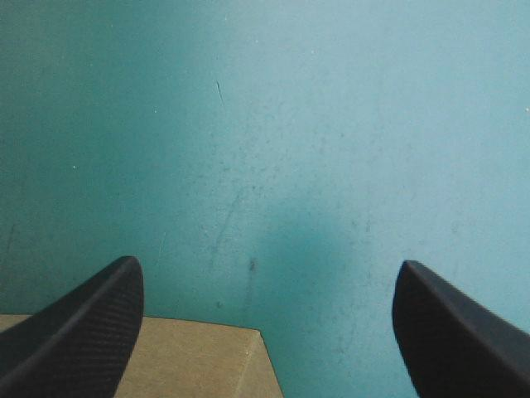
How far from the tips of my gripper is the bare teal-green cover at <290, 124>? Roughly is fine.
21 cm
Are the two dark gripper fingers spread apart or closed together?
Spread apart
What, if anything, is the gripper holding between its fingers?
The gripper is not holding anything.
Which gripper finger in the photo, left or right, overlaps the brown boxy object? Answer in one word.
Left
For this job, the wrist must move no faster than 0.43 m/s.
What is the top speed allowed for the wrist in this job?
The wrist may move at up to 0.43 m/s.
